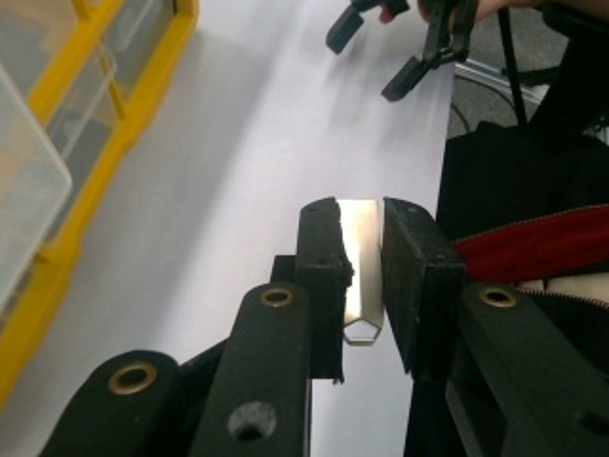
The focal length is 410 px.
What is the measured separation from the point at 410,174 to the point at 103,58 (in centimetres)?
26.2

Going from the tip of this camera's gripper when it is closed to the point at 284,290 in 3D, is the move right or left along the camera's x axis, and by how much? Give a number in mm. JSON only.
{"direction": "left", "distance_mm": 17}

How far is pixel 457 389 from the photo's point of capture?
7.6cm

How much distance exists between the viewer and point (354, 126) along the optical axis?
392 mm

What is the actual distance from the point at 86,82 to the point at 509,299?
258 mm

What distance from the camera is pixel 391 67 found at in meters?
0.423

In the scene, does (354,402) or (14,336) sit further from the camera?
(354,402)

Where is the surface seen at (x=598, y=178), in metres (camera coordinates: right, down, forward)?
(0.265, -0.045, 0.361)

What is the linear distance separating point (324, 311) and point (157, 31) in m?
0.341

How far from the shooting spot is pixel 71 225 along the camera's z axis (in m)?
0.290

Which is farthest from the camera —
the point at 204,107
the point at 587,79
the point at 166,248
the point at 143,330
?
the point at 587,79

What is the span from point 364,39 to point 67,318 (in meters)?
0.373

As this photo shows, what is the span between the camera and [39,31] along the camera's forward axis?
20.6cm

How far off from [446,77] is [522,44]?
1237 millimetres

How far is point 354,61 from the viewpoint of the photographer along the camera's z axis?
1.371 feet

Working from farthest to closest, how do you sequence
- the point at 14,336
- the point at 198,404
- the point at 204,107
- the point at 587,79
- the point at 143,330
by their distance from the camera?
the point at 587,79
the point at 204,107
the point at 143,330
the point at 14,336
the point at 198,404

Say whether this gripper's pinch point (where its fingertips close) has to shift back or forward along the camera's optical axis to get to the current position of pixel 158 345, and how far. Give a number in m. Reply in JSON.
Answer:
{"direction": "forward", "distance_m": 0.186}

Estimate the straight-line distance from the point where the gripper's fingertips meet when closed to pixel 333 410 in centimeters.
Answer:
23.3

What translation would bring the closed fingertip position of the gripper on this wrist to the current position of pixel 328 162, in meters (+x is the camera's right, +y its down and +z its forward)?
(0.008, -0.061, 0.262)

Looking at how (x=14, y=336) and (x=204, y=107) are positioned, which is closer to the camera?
(x=14, y=336)

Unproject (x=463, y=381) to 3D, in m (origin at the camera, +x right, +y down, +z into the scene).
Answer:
(0.029, 0.028, 0.075)

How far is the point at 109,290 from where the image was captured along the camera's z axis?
11.98 inches

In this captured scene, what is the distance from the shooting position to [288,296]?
75 mm

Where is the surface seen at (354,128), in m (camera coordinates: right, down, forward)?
(0.048, -0.095, 0.391)

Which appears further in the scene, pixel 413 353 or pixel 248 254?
pixel 248 254

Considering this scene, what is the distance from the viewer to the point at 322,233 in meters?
0.092

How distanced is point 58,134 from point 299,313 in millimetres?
223
